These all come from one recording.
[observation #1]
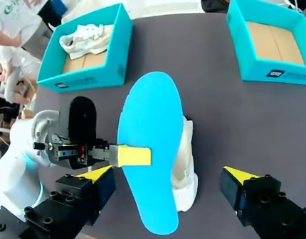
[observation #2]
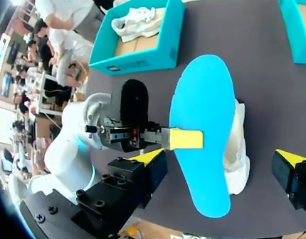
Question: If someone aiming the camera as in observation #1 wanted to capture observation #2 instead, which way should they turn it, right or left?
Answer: Left.

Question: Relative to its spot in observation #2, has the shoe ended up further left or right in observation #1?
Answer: Left.

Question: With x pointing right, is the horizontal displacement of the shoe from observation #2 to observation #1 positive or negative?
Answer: Negative.

